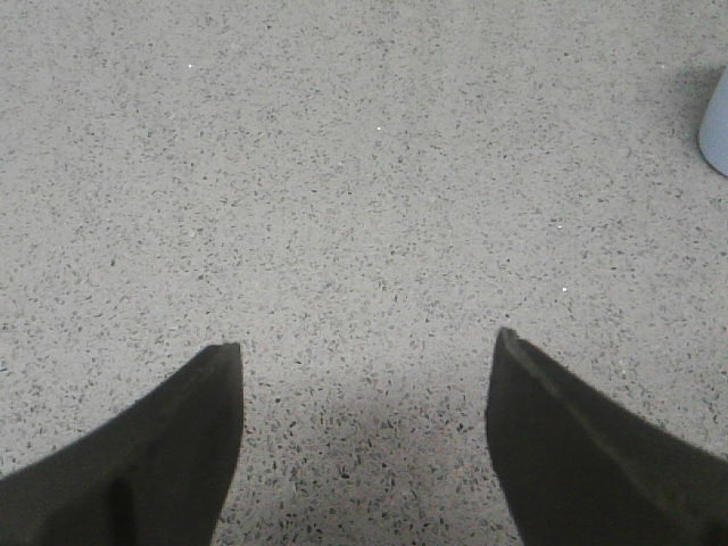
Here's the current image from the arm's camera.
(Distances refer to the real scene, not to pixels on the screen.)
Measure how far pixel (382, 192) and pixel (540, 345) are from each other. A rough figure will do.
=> approx. 5 inches
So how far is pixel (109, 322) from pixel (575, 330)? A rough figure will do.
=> approx. 9 inches
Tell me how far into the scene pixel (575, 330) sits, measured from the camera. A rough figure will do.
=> approx. 11 inches
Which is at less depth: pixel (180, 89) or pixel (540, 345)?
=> pixel (540, 345)
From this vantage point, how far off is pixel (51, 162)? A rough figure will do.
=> approx. 13 inches
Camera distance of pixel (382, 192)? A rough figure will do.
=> approx. 13 inches
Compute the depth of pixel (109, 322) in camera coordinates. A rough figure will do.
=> approx. 11 inches
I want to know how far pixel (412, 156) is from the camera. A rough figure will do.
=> approx. 13 inches
